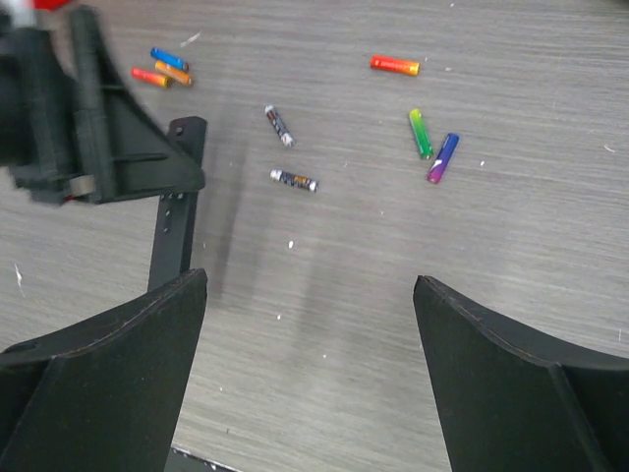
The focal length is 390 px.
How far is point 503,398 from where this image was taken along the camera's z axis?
0.080 meters

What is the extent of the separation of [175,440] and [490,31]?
443 millimetres

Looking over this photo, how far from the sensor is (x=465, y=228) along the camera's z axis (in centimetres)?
30.8

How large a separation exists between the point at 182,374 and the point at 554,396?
10.7 centimetres

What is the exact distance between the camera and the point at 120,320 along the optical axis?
94mm

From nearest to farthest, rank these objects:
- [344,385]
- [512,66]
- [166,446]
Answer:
[166,446] → [344,385] → [512,66]

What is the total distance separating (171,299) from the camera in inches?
4.55

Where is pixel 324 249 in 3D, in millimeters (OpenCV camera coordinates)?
(7, 11, 326)

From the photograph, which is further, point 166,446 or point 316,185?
point 316,185

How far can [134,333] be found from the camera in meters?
0.092

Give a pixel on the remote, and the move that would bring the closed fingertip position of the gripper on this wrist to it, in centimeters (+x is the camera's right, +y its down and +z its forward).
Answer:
[175,231], offset (-9.9, -2.1, 12.8)

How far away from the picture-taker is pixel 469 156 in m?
0.317

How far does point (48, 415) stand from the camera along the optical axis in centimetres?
6.3

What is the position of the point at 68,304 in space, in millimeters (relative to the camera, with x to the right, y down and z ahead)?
(-235, 65, 361)

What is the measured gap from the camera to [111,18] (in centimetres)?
41.2

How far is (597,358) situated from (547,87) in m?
0.317

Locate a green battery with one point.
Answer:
(421,133)

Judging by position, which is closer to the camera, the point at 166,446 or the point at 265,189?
the point at 166,446

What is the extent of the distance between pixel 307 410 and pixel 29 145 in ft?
0.844
